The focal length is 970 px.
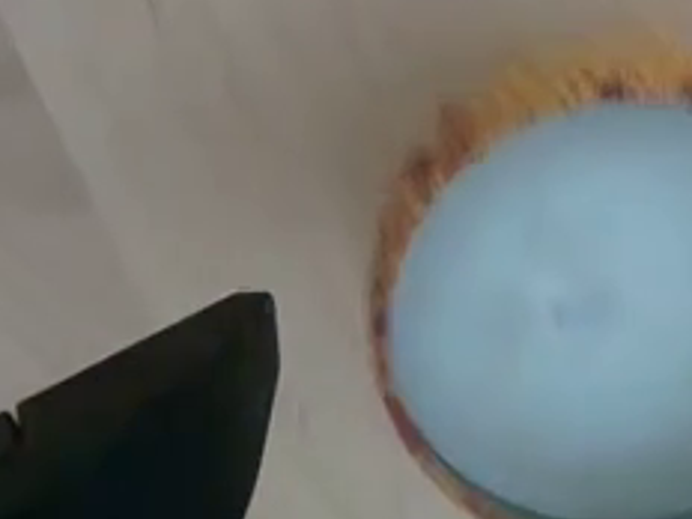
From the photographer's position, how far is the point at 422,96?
5.58 inches

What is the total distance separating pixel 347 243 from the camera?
15.2 centimetres

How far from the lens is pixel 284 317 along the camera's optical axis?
0.159 metres

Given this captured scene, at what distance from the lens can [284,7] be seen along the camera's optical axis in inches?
5.52

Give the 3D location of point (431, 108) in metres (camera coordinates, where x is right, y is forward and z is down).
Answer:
(0.013, 0.142, -0.022)

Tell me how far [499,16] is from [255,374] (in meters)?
0.064

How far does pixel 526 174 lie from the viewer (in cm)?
11.3

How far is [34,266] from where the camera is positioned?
0.533 feet

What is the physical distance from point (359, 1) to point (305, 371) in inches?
2.38

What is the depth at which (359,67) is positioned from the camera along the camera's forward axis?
14.2cm

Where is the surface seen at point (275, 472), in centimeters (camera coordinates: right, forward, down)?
(-1.1, 17.0, 3.5)

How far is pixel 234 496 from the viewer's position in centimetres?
9.9

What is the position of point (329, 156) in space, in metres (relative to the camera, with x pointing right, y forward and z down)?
(-0.002, 0.147, -0.016)

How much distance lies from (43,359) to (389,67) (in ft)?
0.249

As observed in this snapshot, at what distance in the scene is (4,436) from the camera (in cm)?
7.6

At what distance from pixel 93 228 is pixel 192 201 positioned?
17 millimetres
